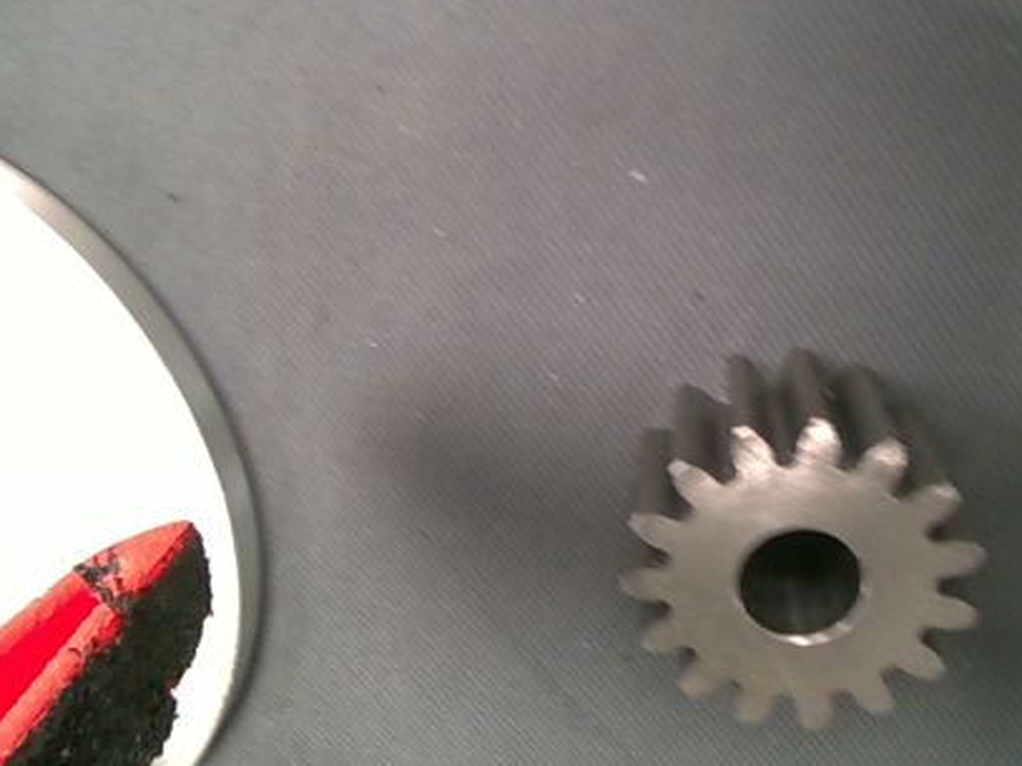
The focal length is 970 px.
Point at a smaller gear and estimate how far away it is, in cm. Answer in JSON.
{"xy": [802, 568], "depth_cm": 12.7}
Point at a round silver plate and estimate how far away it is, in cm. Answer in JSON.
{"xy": [48, 395], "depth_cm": 13.2}
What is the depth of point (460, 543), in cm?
14.1
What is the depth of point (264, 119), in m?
0.126
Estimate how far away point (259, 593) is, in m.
0.146
